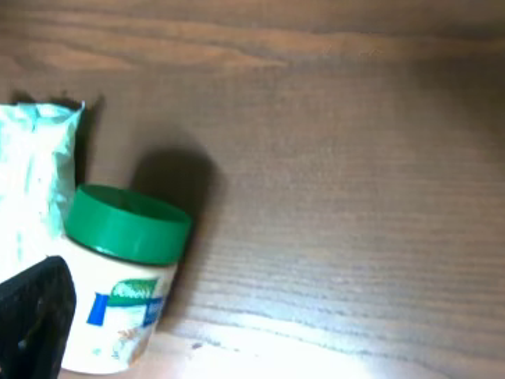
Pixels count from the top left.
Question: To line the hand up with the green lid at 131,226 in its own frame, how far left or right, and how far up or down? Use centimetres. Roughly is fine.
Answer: Left 8 cm; down 7 cm

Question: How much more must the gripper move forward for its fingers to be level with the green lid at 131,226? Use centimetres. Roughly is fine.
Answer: 11 cm

